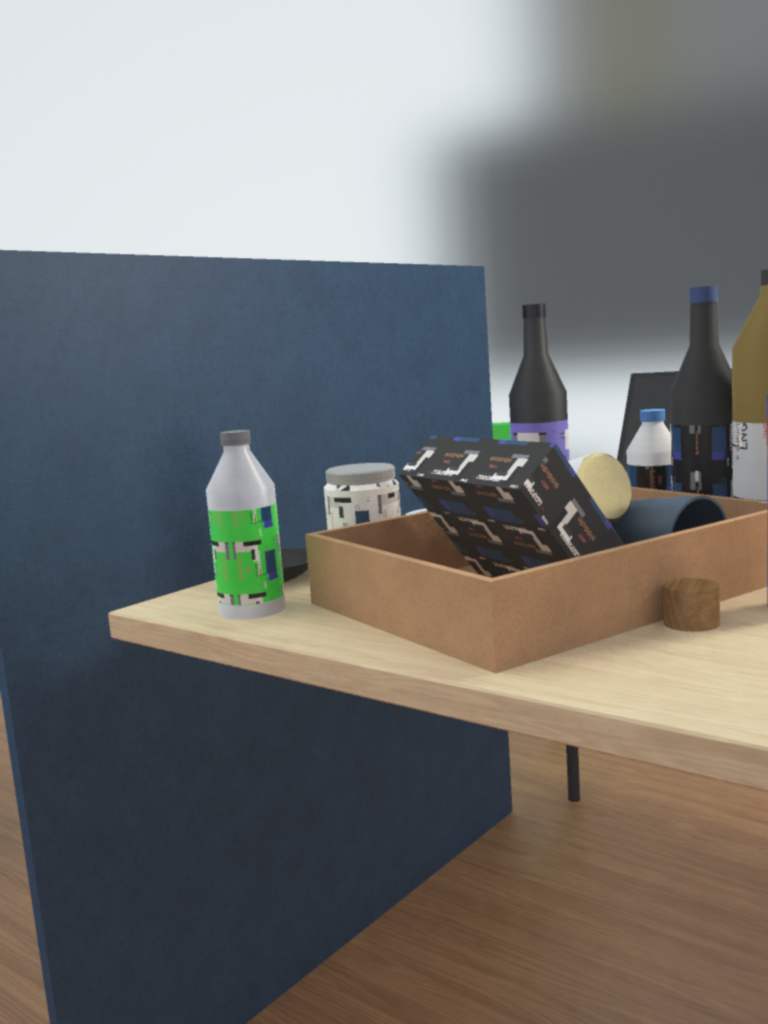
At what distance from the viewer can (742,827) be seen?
6.601ft

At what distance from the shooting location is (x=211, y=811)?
56.99 inches

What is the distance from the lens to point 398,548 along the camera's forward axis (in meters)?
1.04

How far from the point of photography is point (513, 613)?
2.461 ft

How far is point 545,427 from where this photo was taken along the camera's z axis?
121.4 centimetres

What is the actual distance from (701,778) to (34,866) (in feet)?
5.22

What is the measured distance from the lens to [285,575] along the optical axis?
3.514 ft

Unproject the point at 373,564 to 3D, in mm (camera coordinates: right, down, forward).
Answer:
(-10, 49, 877)

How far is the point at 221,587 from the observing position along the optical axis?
0.96 m

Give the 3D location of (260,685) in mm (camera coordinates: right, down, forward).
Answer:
(-198, 279, 1514)

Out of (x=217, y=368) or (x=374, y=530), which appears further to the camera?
(x=217, y=368)

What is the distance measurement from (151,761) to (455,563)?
57.9cm

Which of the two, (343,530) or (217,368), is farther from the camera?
(217,368)

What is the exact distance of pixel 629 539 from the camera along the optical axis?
962 millimetres

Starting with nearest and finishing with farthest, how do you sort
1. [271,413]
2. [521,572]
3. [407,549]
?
[521,572] → [407,549] → [271,413]

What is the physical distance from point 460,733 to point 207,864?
680 mm

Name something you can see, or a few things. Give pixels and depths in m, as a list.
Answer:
- box [507, 502]: 0.864 m

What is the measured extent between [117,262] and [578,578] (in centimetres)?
80.8
